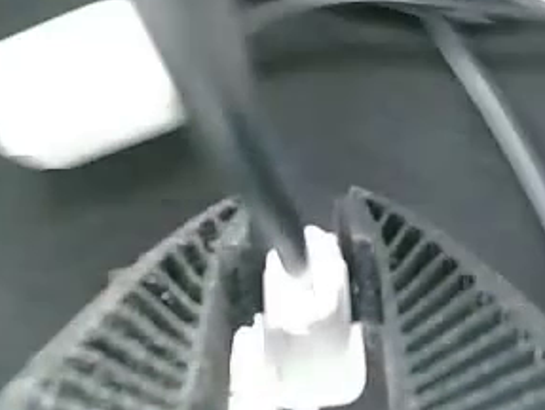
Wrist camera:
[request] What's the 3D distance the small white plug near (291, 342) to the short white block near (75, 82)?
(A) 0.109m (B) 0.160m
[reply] (A)
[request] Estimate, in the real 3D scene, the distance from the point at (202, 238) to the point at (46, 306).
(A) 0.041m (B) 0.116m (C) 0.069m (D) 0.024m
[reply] (B)
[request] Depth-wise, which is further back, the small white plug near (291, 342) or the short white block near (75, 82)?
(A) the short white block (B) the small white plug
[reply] (A)
